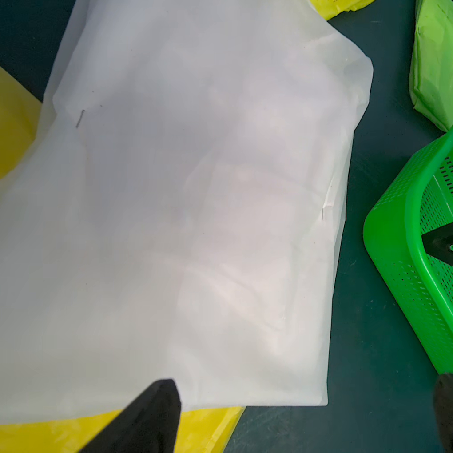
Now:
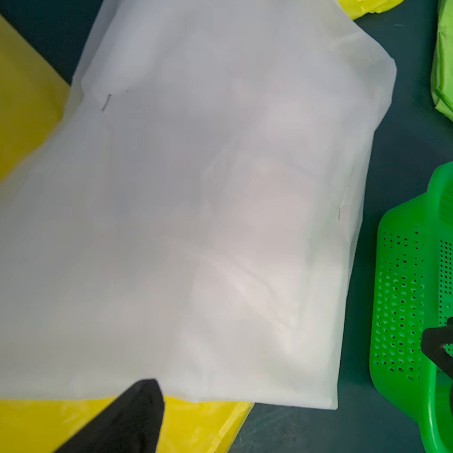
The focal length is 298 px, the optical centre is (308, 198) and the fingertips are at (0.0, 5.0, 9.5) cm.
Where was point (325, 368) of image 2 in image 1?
[314, 366]
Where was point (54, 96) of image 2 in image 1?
[26, 116]
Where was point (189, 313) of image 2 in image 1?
[176, 325]
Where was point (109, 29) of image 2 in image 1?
[79, 42]
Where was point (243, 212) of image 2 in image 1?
[226, 222]
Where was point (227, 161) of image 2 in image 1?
[206, 172]
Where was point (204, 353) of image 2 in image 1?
[193, 362]
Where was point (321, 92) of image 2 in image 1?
[298, 96]
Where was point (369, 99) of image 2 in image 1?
[347, 99]
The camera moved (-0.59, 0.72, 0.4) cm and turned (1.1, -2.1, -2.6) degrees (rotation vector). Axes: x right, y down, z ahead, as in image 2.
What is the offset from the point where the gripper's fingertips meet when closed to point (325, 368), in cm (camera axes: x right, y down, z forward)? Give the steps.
Match in image 1: (314, 366)
Lens distortion: small
Corrected for the turn = (314, 366) rotated by (-1.1, 2.1, 2.6) degrees = (317, 374)
Parallax in x = 317 - 325 = -8 px, too small to triangulate
Depth ≈ 24.2 cm
Right of the camera ≈ 1.4 cm
Down from the camera ≈ 12.9 cm
Offset = (right, down, depth) - fingertips = (1.4, 12.9, 24.2) - (0.0, 5.0, 9.5) = (1.4, 7.9, 14.7) cm
Between the fingers? no
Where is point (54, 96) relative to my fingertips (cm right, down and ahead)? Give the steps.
Match in image 1: (26, 116)
Lens distortion: small, but non-square pixels can throw off triangulation
Depth ≈ 18.3 cm
Right of the camera ≈ -15.6 cm
Down from the camera ≈ -5.9 cm
Offset = (right, down, depth) - fingertips = (-15.6, -5.9, 18.3) - (0.0, 5.0, 9.5) = (-15.6, -10.9, 8.8) cm
Between the fingers? no
